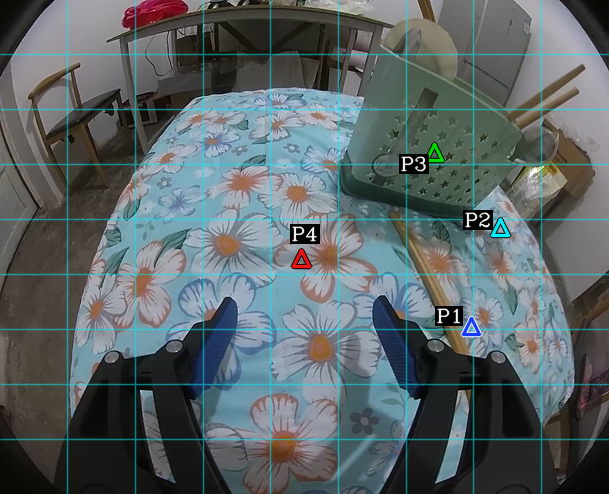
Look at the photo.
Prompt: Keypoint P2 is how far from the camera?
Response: Around 237 millimeters.

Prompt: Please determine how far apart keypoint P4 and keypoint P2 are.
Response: Around 278 millimeters.

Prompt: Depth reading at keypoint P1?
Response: Around 152 millimeters.

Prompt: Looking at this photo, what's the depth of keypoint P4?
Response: Around 167 millimeters.

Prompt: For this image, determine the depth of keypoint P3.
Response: Around 165 millimeters.

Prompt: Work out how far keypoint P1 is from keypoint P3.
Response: Around 152 millimeters.

